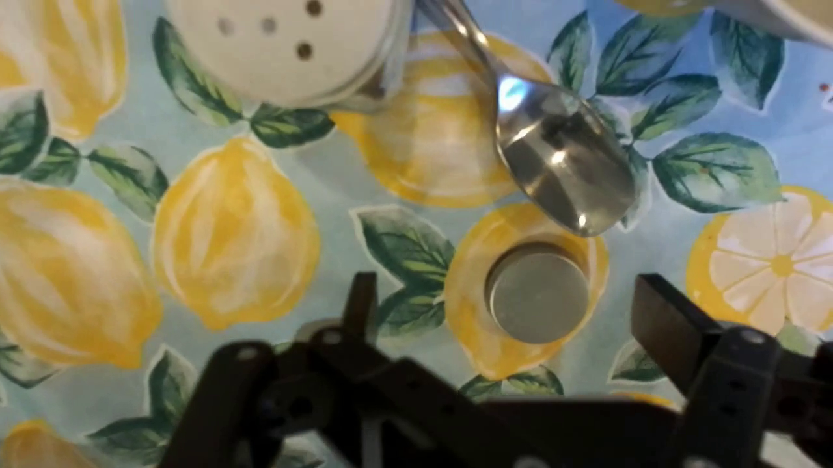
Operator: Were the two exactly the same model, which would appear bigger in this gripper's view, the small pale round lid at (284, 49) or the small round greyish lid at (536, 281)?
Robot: The small pale round lid.
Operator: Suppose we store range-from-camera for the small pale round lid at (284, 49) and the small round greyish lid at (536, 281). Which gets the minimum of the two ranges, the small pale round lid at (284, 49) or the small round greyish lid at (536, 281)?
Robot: The small pale round lid.
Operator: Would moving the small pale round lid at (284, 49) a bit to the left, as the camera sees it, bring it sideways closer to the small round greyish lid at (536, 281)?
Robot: No.
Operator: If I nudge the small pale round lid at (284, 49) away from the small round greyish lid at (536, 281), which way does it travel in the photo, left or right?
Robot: Left.
